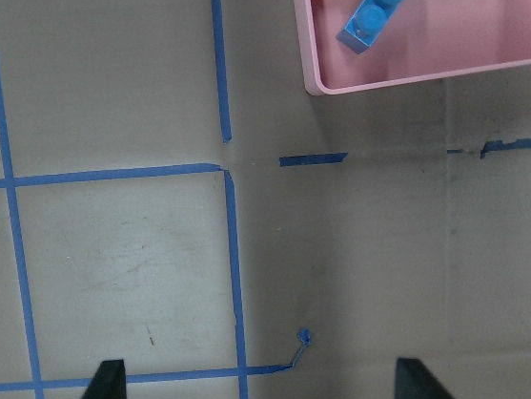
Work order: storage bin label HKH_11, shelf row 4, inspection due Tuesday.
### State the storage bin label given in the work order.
HKH_11

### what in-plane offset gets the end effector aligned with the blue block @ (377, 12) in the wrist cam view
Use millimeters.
120 mm right and 203 mm up, then it's aligned.

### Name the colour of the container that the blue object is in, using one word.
Pink

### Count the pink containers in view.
One

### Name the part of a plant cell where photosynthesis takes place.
The chloroplast

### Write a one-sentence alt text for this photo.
A pink bin holding a blue object sits on a grey surface marked with lines of blue tape.

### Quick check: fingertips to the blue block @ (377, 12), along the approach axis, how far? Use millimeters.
266 mm from the fingertips.

